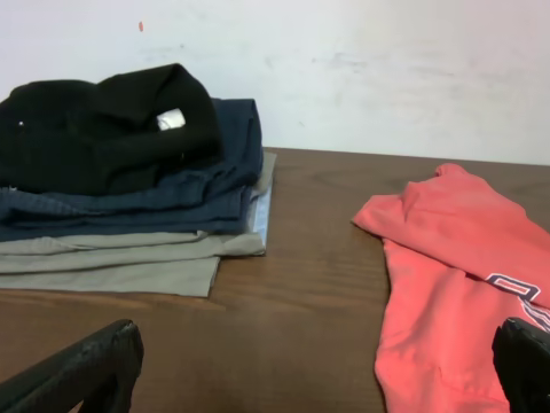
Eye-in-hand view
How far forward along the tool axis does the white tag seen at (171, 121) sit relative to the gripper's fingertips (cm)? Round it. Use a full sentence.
The fingertips would come level with the white tag seen at (171, 121) after a forward move of 35 centimetres.
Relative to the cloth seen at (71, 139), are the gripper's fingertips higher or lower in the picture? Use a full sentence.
In the picture, the gripper's fingertips appear lower than the cloth seen at (71, 139).
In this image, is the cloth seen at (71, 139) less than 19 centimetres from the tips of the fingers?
No.
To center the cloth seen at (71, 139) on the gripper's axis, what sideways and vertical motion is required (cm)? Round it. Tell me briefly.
Shift 24 centimetres left and 3 centimetres down.
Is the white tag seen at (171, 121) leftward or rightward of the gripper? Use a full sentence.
Measured against the claw, the white tag seen at (171, 121) lies left.
